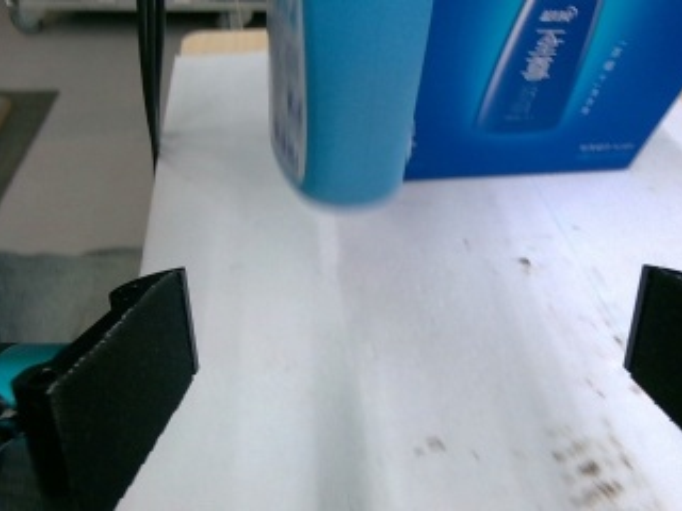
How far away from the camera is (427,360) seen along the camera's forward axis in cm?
26.7

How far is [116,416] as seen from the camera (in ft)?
0.24

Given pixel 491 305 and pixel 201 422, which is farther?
pixel 491 305

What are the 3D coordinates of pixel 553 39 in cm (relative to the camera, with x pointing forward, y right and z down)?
(27.9, 13.1, -13.4)

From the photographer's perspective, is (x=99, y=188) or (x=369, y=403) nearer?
(x=369, y=403)

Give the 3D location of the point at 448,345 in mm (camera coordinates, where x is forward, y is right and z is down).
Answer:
(273, 64, 54)

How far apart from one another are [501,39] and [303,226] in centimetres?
17.5

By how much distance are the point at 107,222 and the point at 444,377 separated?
3.748ft

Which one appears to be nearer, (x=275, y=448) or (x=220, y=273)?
(x=275, y=448)

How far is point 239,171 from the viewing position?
1.203 ft

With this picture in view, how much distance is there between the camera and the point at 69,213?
3.969 feet

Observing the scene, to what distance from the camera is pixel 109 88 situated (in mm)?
1582

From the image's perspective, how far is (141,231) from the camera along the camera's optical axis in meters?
1.17

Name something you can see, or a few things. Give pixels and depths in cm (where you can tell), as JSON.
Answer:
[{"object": "carton", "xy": [570, 75], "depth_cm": 30.0}, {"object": "bottle", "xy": [346, 96]}]

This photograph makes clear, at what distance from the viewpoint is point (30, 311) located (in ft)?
1.18

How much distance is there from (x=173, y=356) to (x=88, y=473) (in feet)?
0.09

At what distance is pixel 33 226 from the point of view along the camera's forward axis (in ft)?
3.87

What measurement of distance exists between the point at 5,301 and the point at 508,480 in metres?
0.37
